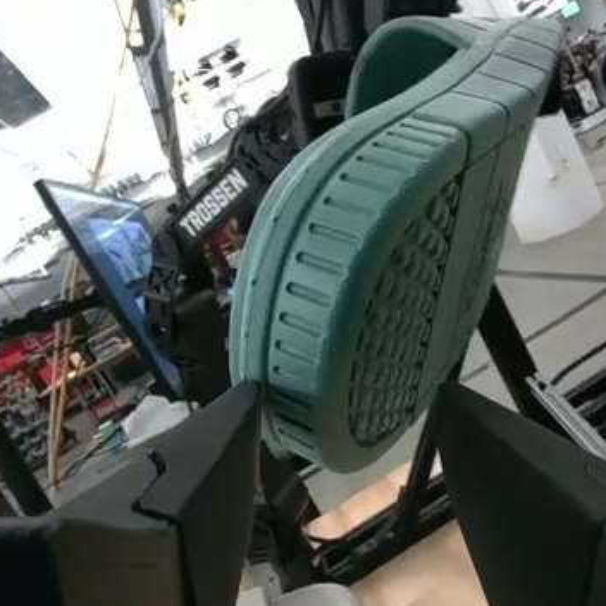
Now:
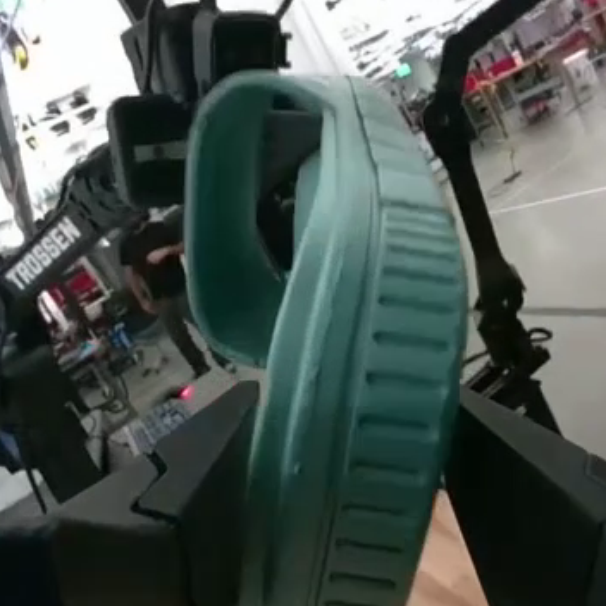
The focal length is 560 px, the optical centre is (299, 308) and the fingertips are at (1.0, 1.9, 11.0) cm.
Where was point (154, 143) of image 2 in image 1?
[332, 100]
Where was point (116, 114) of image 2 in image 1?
[298, 73]
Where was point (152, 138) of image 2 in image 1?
[331, 95]
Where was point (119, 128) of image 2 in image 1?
[300, 86]
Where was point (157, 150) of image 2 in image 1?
[335, 106]
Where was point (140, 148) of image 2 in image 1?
[319, 105]
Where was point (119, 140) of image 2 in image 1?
[300, 97]
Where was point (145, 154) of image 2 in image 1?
[323, 110]
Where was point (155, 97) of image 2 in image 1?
[333, 54]
